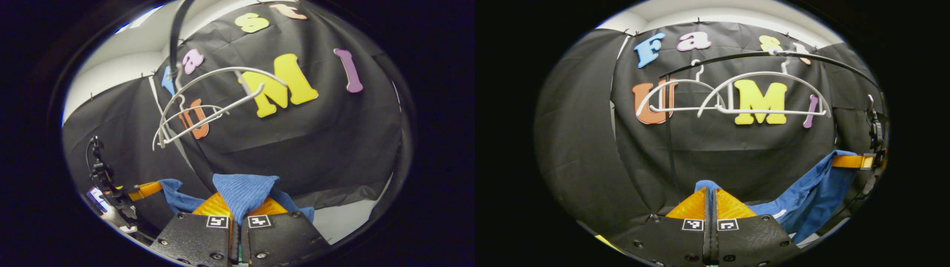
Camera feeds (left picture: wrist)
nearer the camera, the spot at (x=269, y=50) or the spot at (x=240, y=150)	The spot at (x=269, y=50)
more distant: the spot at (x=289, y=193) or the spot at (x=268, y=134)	The spot at (x=289, y=193)
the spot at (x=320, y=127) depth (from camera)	52.2 centimeters
